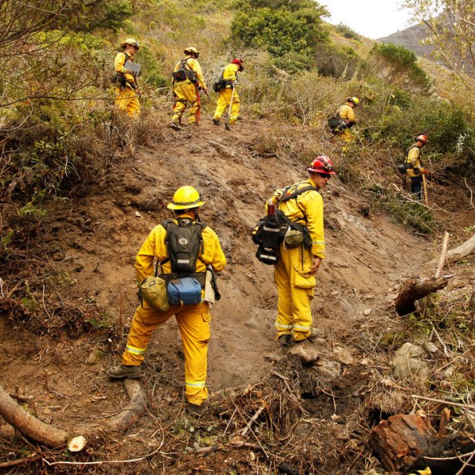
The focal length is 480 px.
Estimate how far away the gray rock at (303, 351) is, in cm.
517.2
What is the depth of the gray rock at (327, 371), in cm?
503.5
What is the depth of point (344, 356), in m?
5.309
